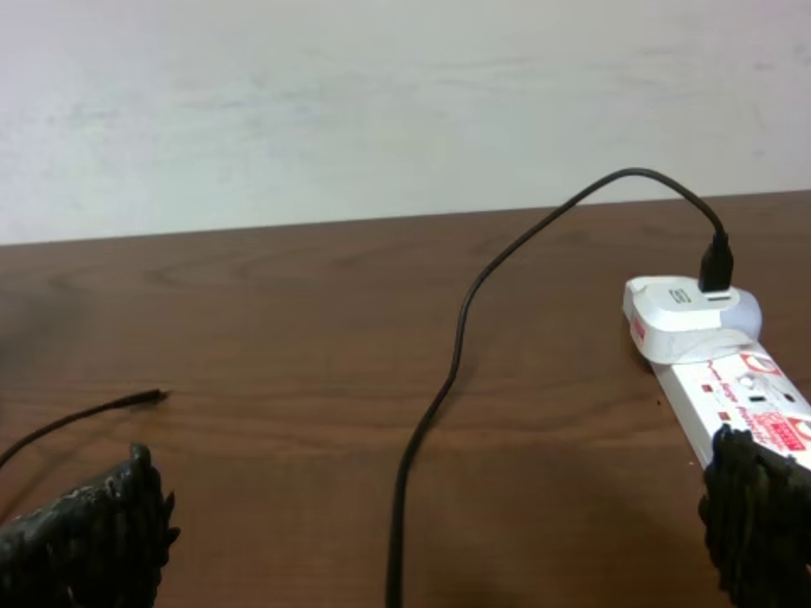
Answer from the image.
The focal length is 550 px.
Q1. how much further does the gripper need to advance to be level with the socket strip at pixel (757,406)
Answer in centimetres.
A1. 17.2

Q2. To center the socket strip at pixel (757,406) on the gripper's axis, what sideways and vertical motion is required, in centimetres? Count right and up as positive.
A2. [17.8, -10.1]

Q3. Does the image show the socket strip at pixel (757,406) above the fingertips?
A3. yes

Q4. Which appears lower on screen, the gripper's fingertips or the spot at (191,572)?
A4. the spot at (191,572)

